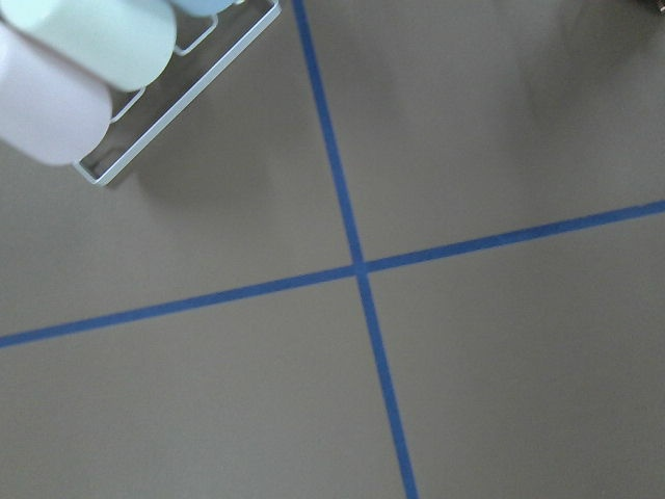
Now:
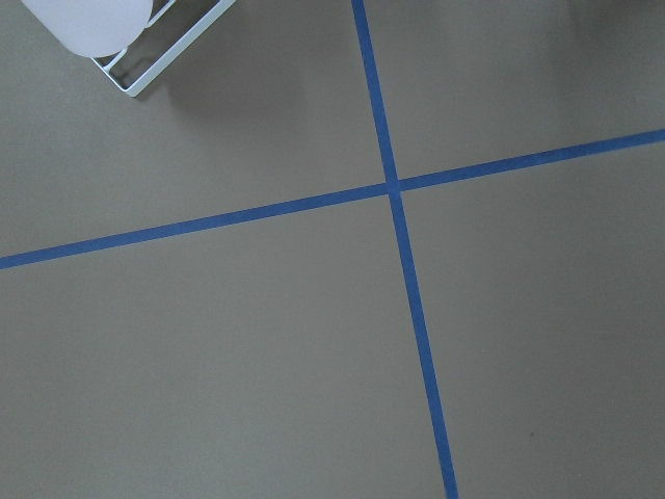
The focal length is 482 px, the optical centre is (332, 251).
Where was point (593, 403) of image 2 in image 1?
[595, 435]
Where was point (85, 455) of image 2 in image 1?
[83, 480]
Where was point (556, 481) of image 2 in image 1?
out of view
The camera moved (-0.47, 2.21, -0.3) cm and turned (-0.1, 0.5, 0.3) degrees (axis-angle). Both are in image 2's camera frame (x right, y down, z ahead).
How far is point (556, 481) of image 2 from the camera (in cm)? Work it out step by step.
Match in image 1: out of view, so can't triangulate
Depth ≈ 39.9 cm
